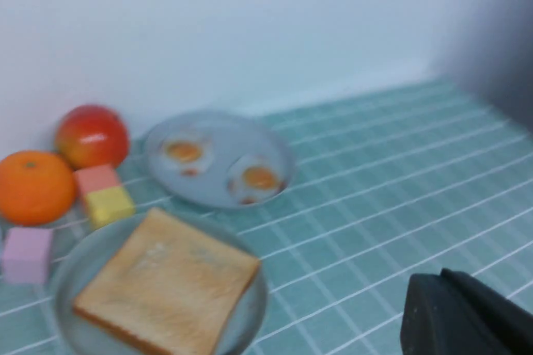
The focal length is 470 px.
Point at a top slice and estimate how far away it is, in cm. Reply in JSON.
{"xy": [161, 295], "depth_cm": 37.2}
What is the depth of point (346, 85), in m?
0.78
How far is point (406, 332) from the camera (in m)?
0.11
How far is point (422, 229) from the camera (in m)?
0.58
